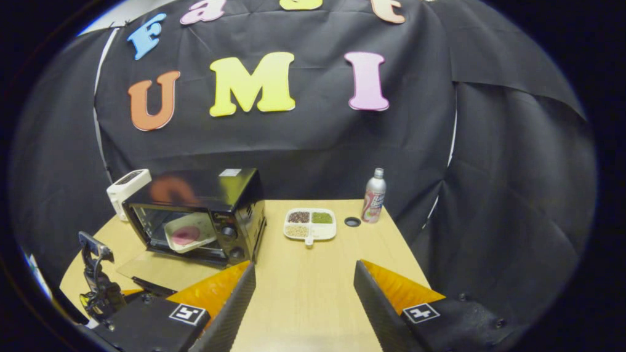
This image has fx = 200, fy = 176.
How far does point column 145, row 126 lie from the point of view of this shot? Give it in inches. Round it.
24
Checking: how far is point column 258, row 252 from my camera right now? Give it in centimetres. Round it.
47
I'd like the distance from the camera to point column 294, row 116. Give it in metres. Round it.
0.71
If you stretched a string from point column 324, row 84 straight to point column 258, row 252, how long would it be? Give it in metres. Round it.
0.68
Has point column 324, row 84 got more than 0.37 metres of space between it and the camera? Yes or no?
Yes
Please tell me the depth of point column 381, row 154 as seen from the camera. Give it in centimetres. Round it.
76
